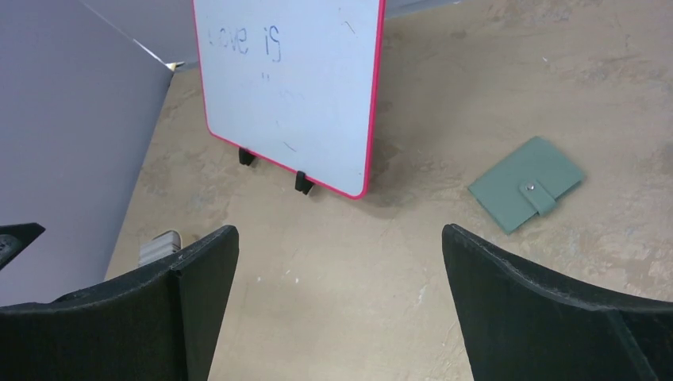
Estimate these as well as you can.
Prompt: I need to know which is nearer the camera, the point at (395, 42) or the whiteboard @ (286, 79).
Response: whiteboard @ (286, 79)

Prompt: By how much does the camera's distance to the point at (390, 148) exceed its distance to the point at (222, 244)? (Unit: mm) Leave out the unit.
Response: 391

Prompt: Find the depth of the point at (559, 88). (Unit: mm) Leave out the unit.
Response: 443

